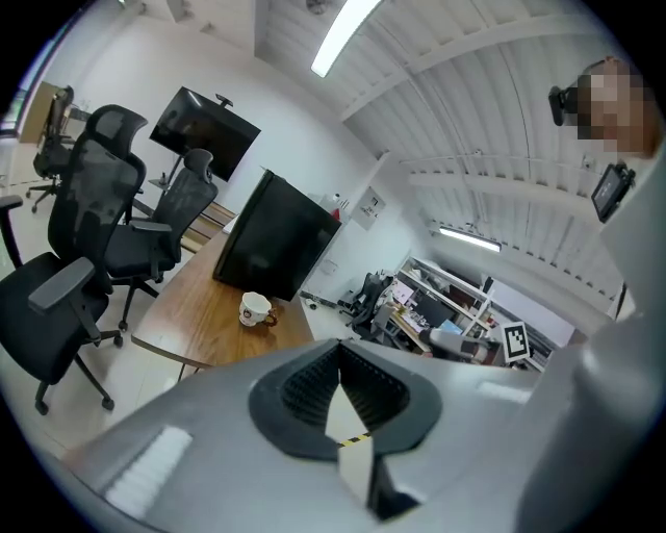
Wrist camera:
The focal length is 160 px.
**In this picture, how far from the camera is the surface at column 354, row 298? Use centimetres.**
Roughly 294.3 cm from the viewpoint.

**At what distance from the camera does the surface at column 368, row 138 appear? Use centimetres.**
Estimated at 216.1 cm.

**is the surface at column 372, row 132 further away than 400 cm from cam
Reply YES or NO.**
NO

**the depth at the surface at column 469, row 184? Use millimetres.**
Close to 1554 mm.

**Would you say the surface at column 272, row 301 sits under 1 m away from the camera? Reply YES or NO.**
YES

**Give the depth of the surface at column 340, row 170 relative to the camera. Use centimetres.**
Roughly 218.2 cm from the viewpoint.

